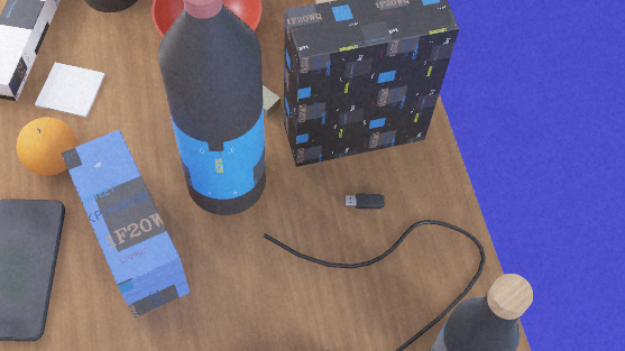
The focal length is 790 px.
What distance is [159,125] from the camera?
0.910m

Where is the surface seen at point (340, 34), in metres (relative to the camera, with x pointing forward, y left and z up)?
(0.725, -0.026, 0.130)

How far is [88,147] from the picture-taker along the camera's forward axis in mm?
783

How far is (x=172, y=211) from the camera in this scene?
0.858 m

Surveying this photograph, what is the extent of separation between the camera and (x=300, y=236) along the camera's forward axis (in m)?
0.850

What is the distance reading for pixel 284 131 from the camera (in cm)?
91.1

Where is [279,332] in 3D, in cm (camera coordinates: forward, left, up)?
(79.9, 3.3, -15.9)

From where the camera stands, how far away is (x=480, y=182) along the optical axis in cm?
193.2

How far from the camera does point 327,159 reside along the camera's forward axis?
0.893 meters

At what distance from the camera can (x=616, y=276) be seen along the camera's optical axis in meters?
1.827

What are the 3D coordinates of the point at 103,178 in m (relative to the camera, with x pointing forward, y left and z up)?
(0.767, 0.204, -0.003)

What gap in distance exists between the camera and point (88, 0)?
3.209 ft
